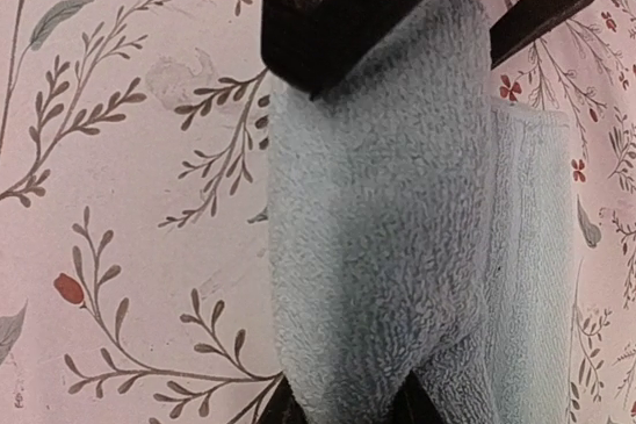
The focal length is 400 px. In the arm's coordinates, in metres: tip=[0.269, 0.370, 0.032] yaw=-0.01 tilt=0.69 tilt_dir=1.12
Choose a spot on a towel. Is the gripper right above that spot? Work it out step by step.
Towel: pixel (418, 189)
Where the gripper would land: (322, 363)
Error right in the picture: about 0.011 m
Error up in the picture: about 0.049 m
Picture right, in the arm's axes = (cos(yaw), sin(yaw)) = (cos(-0.01), sin(-0.01)) = (1.000, -0.010)
Picture up, in the arm's axes = (-sin(yaw), cos(yaw)) = (0.010, 1.000)
Move = error right * picture right + error up * picture up = 0.011 * (1.000, -0.010) + 0.049 * (0.010, 1.000) = (0.011, 0.049) m
New position = tip + move = (0.269, 0.370) + (0.011, 0.049) = (0.280, 0.419) m
Distance to move = sqrt(0.011^2 + 0.049^2) = 0.050 m
Lined up (within 0.02 m)? 0.050 >= 0.02, so no
